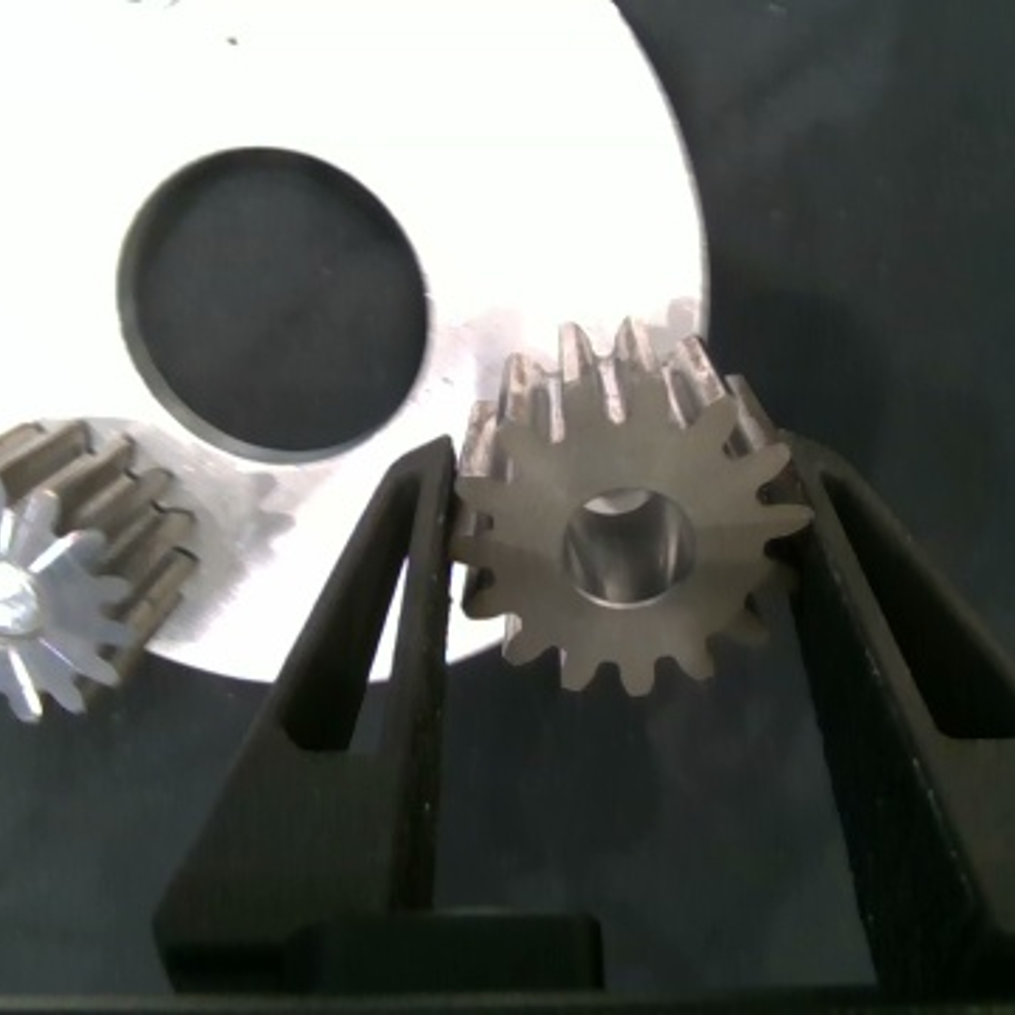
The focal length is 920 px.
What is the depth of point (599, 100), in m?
0.135
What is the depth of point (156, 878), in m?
0.198
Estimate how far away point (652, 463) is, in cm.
10.0
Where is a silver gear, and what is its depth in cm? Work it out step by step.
Position in the image: (624, 452)
Edge pixels: (460, 473), (768, 543)
Span in pixels = √((768 − 460)² + (543 − 473)²) = 316 px
Physical span ≈ 3.5 cm
Distance = focal length × physical span / span in pixels = 920 × 3.5 / 316 = 10.2 cm
